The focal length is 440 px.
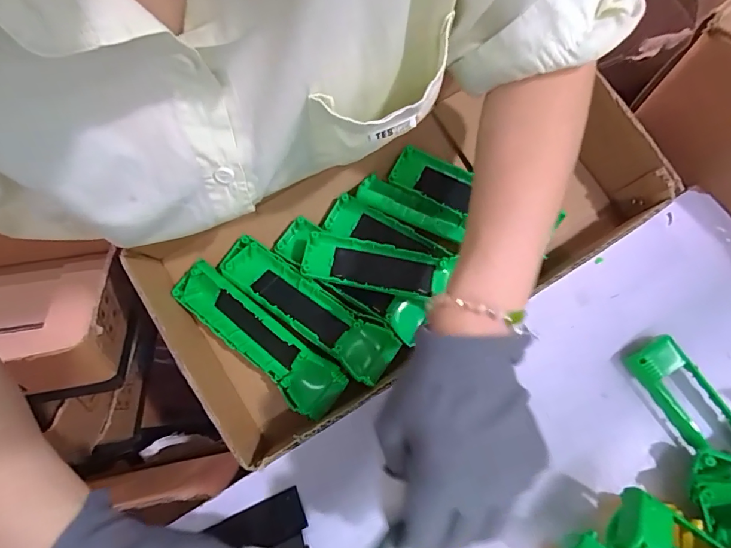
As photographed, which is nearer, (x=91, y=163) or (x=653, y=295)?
(x=91, y=163)

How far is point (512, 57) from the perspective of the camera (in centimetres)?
26.3

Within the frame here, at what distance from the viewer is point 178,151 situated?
247 mm

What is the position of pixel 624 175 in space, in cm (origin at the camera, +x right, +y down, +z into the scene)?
(24.5, -9.3, 42.2)

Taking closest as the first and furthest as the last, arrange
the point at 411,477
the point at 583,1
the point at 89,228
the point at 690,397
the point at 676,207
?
the point at 411,477
the point at 583,1
the point at 89,228
the point at 690,397
the point at 676,207

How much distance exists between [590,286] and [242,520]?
0.342 m

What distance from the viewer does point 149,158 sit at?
9.72 inches

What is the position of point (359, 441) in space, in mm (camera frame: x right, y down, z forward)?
(-5, 134, 354)

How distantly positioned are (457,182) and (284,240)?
17.6cm

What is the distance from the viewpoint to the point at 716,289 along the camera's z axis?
0.390 m

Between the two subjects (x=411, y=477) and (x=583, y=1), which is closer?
(x=411, y=477)

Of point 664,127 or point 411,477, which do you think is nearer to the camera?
point 411,477

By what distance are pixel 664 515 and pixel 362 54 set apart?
33.6cm

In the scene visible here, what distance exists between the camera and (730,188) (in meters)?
0.396

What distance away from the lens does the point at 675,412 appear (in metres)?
0.345

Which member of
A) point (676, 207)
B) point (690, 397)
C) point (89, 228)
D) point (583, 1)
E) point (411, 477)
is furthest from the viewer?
point (676, 207)

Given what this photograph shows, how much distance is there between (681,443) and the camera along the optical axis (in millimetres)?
348

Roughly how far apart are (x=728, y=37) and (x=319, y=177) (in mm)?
338

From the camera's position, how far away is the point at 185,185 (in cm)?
26.4

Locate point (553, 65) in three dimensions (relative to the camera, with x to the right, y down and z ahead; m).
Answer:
(0.110, -0.122, 0.260)

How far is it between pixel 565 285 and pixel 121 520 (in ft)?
1.223

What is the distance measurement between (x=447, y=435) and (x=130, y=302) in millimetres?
402

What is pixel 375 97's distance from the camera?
278 mm
